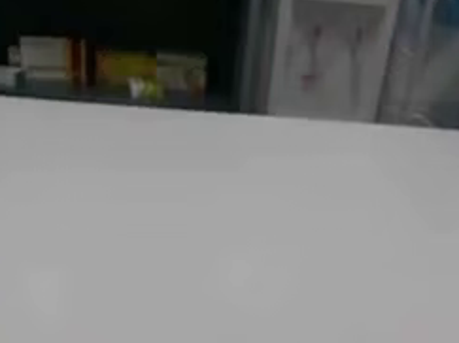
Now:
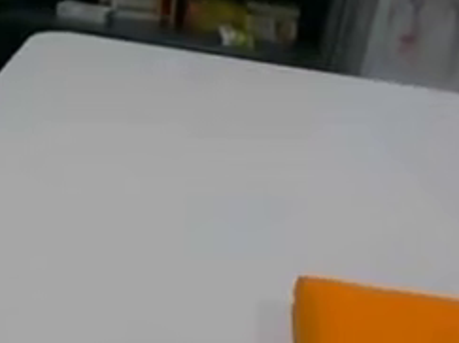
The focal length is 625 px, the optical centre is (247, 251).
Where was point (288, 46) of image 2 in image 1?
[198, 93]
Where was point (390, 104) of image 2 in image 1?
[213, 132]
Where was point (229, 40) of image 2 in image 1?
[138, 91]
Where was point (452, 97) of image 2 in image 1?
[281, 121]
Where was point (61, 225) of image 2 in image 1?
out of view
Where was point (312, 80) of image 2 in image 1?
[140, 115]
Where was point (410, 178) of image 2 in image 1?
[206, 197]
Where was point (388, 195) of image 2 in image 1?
[176, 214]
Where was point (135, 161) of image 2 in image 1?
out of view
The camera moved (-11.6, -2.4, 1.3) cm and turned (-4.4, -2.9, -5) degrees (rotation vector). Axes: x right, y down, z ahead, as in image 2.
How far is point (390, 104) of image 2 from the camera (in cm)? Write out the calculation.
In image 1: (213, 132)
Lens distortion: small
With the camera's turn undone = (213, 132) rotated by (4.4, 2.9, 5) degrees = (257, 80)
Parallax in x = 257 - 390 = -133 px
Pixels from centre = 257 - 247 = 10 px
Depth = (focal length × move right - pixels from centre × move ahead) / parallax = (625 × (-11.6) - 10 × 1.3) / (-133) = (-7250 - 13) / (-133) = -7263 / (-133) = 54.6 cm
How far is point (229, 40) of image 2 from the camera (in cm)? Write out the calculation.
In image 1: (138, 91)
Lens distortion: small
With the camera's turn undone = (138, 91) rotated by (4.4, 2.9, 5) degrees = (185, 32)
Parallax in x = 185 - 229 = -44 px
Pixels from centre = 185 - 247 = -62 px
Depth = (focal length × move right - pixels from centre × move ahead) / parallax = (625 × (-11.6) - (-62) × 1.3) / (-44) = (-7250 - (-80.6)) / (-44) = -7169.4 / (-44) = 162.9 cm
